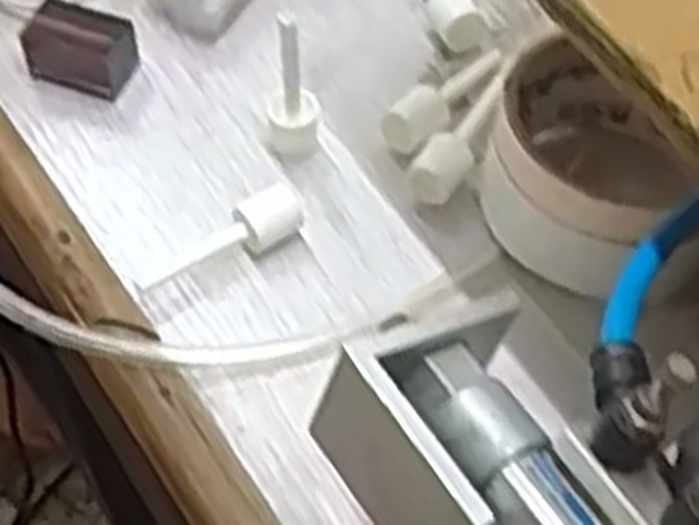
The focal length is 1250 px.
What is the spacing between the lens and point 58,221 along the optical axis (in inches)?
17.83

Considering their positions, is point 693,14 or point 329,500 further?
point 329,500

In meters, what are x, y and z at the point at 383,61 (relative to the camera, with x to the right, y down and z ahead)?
(0.014, -0.081, 0.514)

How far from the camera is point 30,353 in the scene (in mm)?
1062

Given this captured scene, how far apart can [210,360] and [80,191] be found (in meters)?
0.092

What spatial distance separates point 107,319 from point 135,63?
0.394ft

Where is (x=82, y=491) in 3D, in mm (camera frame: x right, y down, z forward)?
(-241, 206, 1119)

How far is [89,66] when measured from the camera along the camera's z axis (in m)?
0.500

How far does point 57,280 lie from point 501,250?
0.523ft

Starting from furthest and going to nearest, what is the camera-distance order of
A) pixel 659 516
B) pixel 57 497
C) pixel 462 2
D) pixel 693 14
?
pixel 57 497 > pixel 462 2 > pixel 693 14 > pixel 659 516

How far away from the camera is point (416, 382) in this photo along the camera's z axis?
1.102 feet

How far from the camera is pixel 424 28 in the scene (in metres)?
0.524

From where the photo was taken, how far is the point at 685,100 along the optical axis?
31.5 cm

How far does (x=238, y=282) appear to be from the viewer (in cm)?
45.0

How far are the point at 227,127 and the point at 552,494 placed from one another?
24.9cm

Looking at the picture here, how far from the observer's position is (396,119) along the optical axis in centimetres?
47.2

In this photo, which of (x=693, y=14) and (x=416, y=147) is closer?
(x=693, y=14)

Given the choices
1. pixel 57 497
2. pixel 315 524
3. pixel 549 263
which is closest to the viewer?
pixel 315 524

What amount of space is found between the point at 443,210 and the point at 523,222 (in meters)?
0.031

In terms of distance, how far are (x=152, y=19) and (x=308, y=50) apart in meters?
0.067

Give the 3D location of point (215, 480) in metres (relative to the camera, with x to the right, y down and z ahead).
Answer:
(-0.043, 0.069, 0.392)

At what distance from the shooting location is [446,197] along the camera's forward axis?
0.463m
